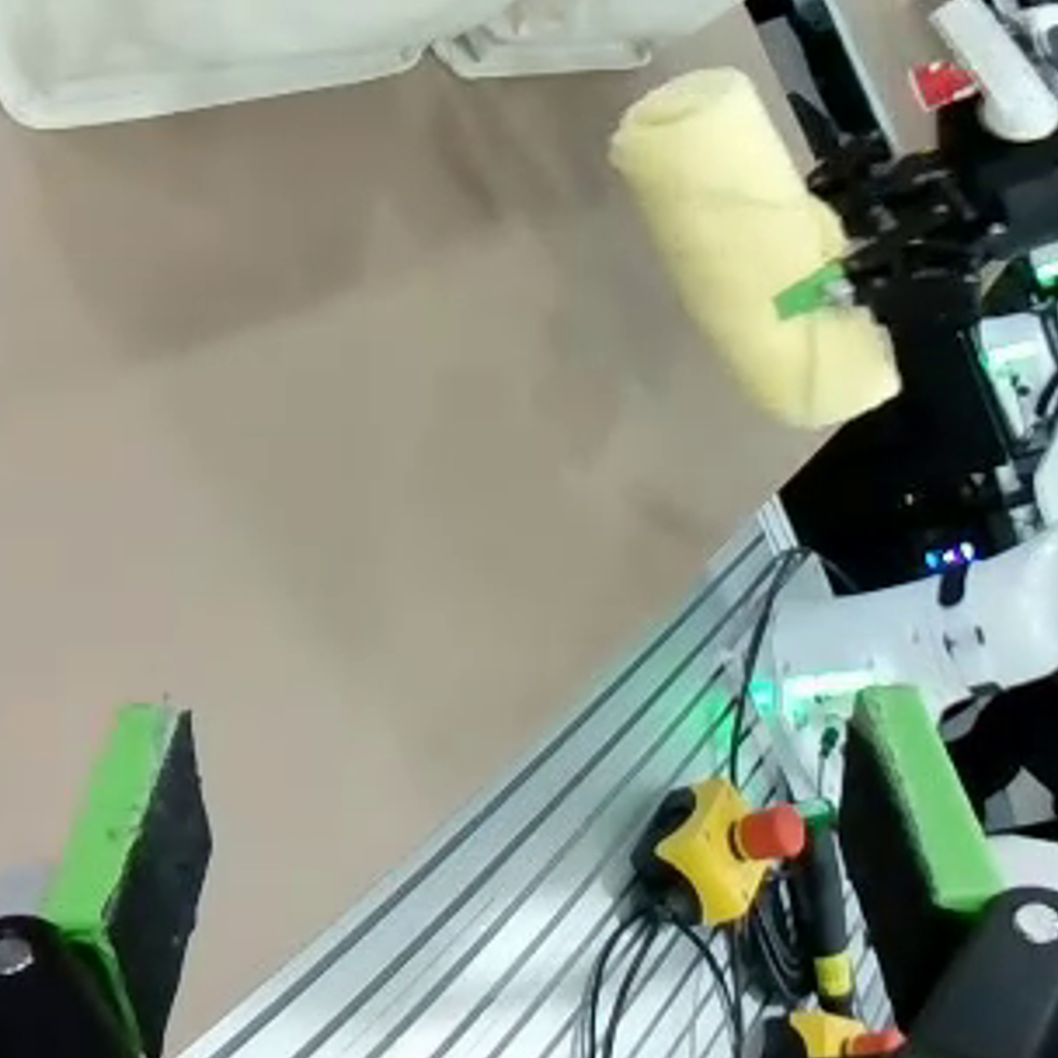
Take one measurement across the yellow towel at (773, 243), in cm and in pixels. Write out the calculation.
Physical size: about 9.0 cm
Endpoints: (679, 292), (834, 212)
Apparent size = sqrt((834 - 679)^2 + (292 - 212)^2) = 174 px
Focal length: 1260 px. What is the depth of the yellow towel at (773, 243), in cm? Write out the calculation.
Depth = focal length * physical size / apparent size = 1260 * 9.0 / 174 = 65.2 cm
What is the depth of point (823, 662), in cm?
103.4
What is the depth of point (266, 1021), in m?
0.559
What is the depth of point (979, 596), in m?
0.985
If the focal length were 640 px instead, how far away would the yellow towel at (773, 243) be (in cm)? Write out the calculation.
Depth = focal length * physical size / apparent size = 640 * 9.0 / 174 = 33.1 cm
